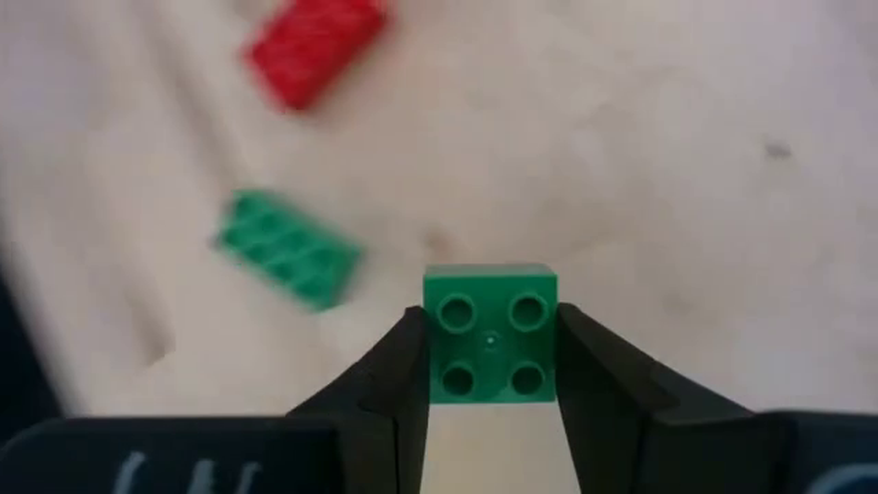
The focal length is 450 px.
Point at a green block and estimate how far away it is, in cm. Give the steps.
Position in the image: (281, 242)
Edges: (228, 209), (345, 283)
Size in the image = √((345 - 228)² + (283 - 209)²) = 138 px
True size ≈ 6.6 cm
Depth = focal length · true size / size in the image = 450 · 6.6 / 138 = 21.5 cm
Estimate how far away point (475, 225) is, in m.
0.189
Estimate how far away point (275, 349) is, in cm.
22.8
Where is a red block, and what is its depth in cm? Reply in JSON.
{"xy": [321, 29], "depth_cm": 18.5}
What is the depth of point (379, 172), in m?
0.202
